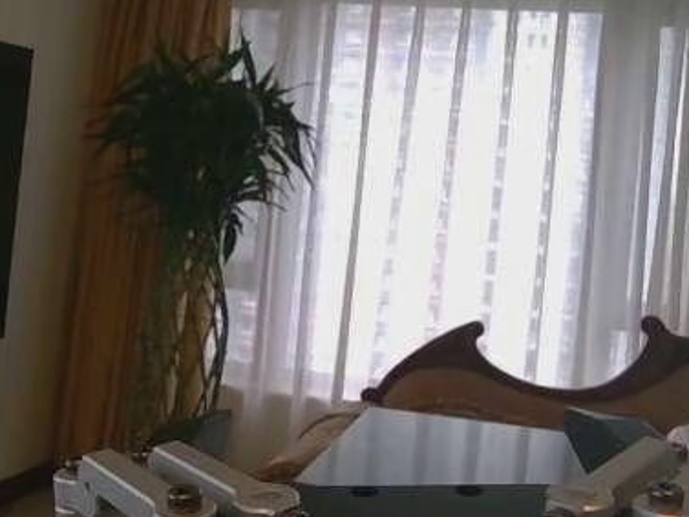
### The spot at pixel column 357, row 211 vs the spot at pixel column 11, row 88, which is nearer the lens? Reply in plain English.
That would be the spot at pixel column 11, row 88.

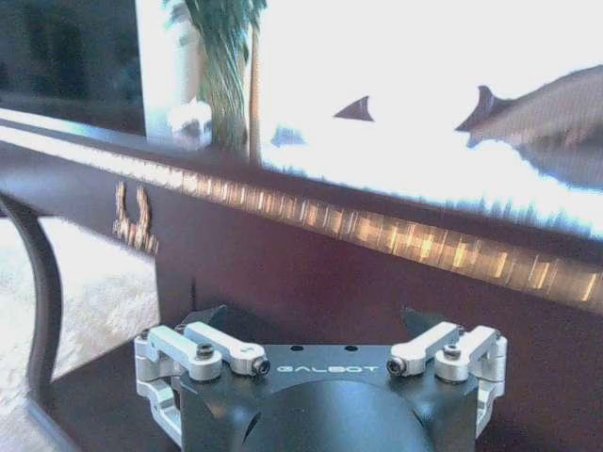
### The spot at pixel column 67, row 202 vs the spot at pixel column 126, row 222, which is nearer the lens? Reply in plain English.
That would be the spot at pixel column 126, row 222.

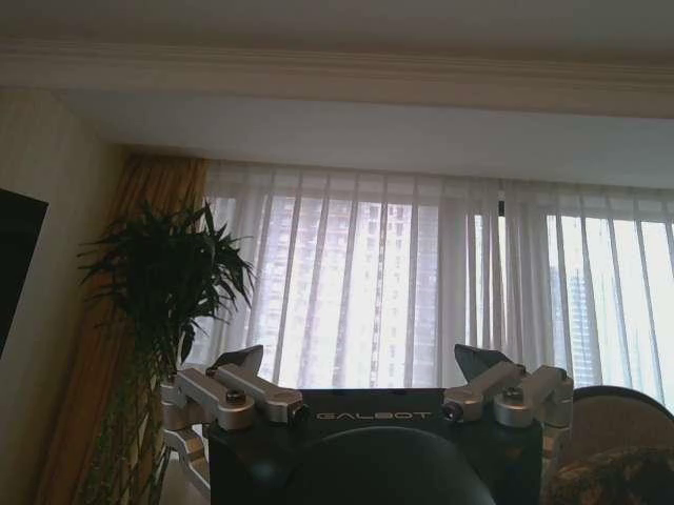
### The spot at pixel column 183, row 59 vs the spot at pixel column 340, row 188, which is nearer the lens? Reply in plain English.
That would be the spot at pixel column 183, row 59.

